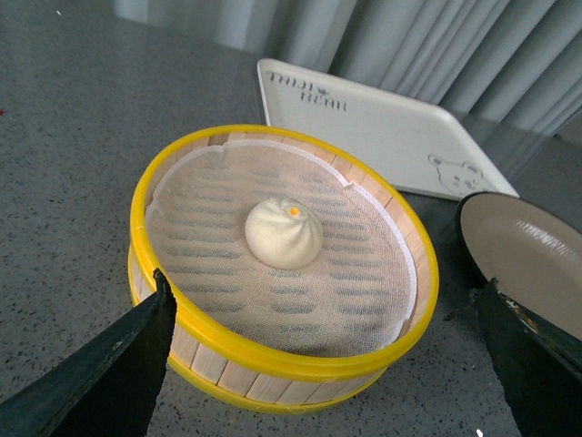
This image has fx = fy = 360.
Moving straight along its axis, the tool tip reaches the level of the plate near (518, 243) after two hundred sixty-eight millimetres.
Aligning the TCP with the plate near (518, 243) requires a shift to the right.
